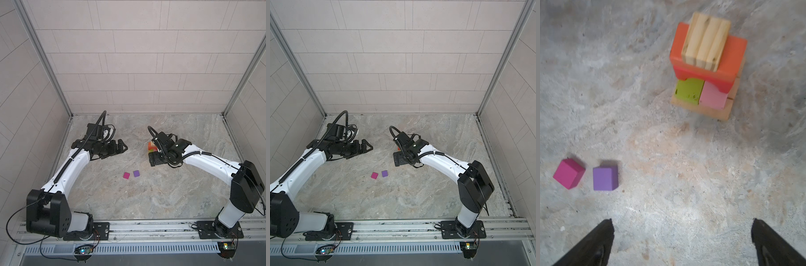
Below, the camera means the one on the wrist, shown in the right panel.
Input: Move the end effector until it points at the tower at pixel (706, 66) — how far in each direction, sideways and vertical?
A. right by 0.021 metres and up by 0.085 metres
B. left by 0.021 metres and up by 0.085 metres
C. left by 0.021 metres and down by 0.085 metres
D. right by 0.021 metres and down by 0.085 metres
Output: A
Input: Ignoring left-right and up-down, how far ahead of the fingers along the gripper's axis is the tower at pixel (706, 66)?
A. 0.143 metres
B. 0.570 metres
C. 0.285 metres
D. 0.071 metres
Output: D
